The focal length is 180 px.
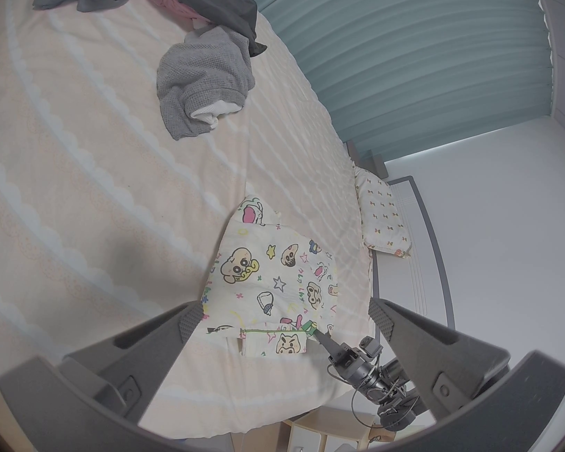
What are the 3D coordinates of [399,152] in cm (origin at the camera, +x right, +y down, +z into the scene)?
(117.2, -72.2, 150.9)

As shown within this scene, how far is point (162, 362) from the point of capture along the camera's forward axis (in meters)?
0.056

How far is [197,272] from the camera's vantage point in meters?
0.200

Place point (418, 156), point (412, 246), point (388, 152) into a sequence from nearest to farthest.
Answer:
point (412, 246) < point (418, 156) < point (388, 152)

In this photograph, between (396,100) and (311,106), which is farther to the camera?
(396,100)

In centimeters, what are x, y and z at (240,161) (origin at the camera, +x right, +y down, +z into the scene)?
(-7.2, -10.8, 28.9)

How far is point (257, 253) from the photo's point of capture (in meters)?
0.230

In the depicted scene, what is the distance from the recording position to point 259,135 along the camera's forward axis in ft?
1.189

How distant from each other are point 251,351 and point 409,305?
1.058m

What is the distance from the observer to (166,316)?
0.068 meters

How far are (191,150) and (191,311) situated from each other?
220mm

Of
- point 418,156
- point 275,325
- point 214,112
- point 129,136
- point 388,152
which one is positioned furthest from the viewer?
point 388,152

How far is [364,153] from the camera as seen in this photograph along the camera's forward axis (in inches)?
64.89

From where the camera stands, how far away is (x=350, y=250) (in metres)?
0.729

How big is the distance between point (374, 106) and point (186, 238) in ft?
5.474

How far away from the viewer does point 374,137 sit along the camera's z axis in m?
1.470

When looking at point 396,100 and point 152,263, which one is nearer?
point 152,263

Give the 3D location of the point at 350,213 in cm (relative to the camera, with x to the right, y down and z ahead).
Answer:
(34.6, -6.2, 87.4)

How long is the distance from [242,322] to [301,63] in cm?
155.4

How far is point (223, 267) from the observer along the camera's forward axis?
0.657 ft

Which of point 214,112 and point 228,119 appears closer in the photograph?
point 214,112

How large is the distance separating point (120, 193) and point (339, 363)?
1.362ft

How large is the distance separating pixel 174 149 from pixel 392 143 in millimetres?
1881
